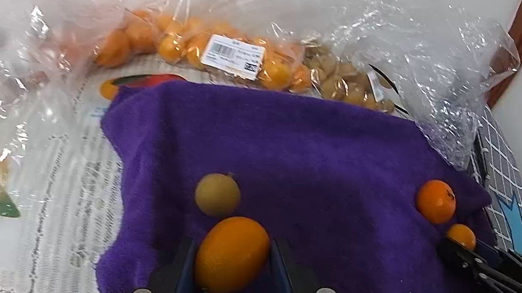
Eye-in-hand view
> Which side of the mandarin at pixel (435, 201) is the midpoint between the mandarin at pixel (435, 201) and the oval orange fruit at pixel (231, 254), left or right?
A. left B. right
A. left
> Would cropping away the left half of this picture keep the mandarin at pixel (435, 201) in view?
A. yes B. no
A. yes
